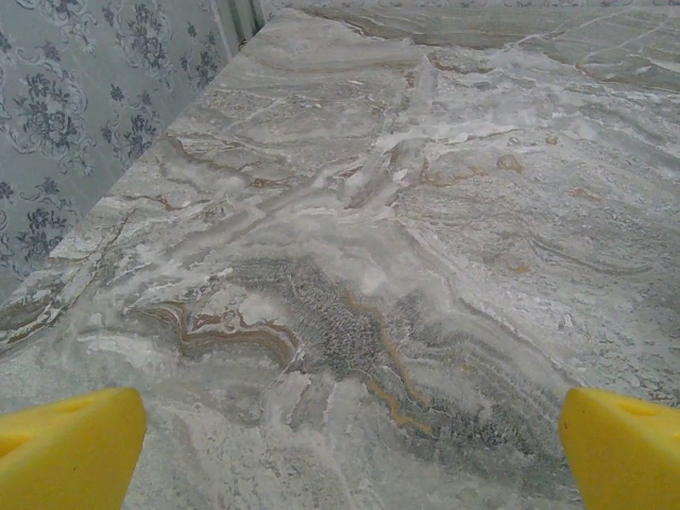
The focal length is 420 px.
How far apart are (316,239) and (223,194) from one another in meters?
0.070

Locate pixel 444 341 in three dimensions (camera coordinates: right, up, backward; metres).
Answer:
(0.040, -0.035, -0.169)

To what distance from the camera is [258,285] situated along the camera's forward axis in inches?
7.82

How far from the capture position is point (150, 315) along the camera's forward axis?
0.638 feet

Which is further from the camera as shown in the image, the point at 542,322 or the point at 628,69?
the point at 628,69

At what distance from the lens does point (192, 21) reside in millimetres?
388

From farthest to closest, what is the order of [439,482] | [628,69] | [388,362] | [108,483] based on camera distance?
[628,69]
[388,362]
[439,482]
[108,483]

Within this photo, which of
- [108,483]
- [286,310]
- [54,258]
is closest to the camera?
[108,483]

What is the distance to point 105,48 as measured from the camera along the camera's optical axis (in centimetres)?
30.8

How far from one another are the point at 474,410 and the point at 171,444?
0.113 meters

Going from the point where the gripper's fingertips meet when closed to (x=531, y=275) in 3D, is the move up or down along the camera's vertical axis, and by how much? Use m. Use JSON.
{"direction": "up", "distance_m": 0.026}

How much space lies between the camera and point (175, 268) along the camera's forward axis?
0.693ft

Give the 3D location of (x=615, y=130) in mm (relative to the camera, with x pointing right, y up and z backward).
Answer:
(158, 74, -241)

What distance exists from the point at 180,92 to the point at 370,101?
0.205 metres

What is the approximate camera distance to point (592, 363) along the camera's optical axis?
0.156m

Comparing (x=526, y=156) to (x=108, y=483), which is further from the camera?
(x=526, y=156)

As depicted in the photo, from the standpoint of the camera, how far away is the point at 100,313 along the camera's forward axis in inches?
7.80

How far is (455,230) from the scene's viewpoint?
0.677ft

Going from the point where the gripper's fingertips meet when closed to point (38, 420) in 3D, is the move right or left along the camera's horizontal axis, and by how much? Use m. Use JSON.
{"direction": "left", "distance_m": 0.056}

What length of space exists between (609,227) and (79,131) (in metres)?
0.343

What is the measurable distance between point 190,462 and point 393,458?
0.240 ft

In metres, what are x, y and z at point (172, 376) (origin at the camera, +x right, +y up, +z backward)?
(-0.072, -0.050, -0.173)

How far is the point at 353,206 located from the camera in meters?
0.226

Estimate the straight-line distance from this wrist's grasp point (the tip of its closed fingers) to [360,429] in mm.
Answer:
64

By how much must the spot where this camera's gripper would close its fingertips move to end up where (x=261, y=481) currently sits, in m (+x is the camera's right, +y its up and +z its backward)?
(-0.030, -0.043, -0.050)

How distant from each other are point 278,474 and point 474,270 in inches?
4.59

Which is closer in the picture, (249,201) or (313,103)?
(249,201)
